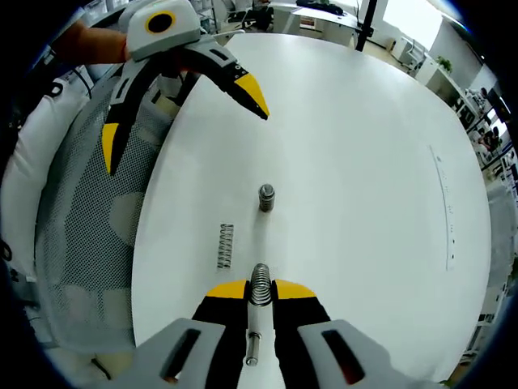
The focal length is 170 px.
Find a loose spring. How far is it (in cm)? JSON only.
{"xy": [227, 245], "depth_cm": 19.6}
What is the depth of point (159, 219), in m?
0.21
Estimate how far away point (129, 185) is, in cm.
21.8
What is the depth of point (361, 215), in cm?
20.6
